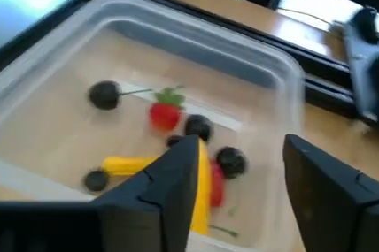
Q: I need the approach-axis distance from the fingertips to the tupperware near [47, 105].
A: 11.8 centimeters
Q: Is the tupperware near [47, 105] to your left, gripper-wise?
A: Yep
